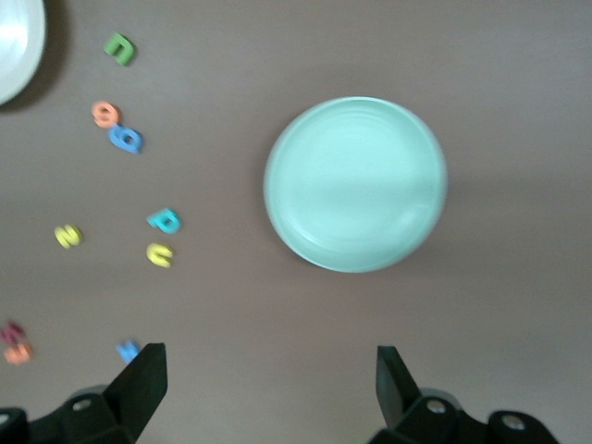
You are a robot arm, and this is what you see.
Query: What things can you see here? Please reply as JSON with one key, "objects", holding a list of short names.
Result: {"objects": ["turquoise plate", "white round dish", "colourful letter-shaped pieces", "black gripper fingers", "grey surface"]}
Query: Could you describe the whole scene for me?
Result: A round turquoise plate sits on a plain grey surface, with small colourful letter-shaped pieces scattered to its left. Part of a white round dish shows in the top left corner. Two black gripper fingers reach in from the bottom edge.
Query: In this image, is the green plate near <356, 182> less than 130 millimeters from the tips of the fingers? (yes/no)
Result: no
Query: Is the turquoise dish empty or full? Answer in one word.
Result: Empty
